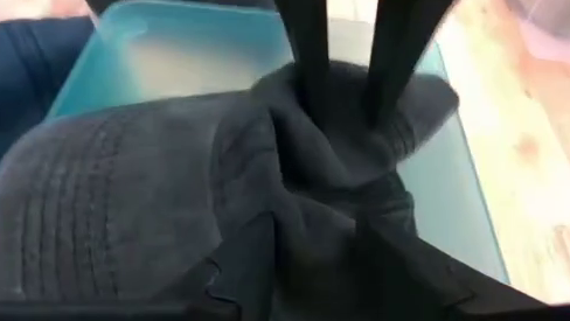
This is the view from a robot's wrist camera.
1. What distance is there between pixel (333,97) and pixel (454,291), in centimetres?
Approximately 10.0 centimetres.
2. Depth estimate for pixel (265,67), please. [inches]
Approximately 9.7 inches.
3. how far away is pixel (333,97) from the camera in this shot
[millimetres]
Approximately 150 millimetres.
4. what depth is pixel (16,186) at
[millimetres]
Approximately 126 millimetres.
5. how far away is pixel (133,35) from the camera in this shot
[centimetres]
Approximately 21.8 centimetres.
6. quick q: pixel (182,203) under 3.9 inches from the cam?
No.
